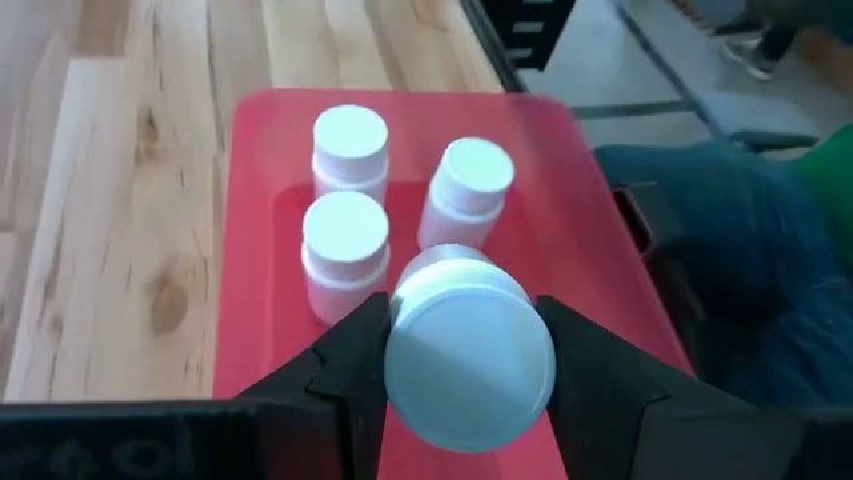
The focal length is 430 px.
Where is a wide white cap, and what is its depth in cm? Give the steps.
Location: (344, 222)
Endpoints: (345, 192), (345, 280)
Size in the image = 280 - 192 = 88 px
Physical size ~ 4.1 cm
Distance = focal length * physical size / size in the image = 430 * 4.1 / 88 = 20.0 cm
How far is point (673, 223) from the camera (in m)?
0.26
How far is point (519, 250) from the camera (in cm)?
28.7
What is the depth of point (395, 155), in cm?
27.6
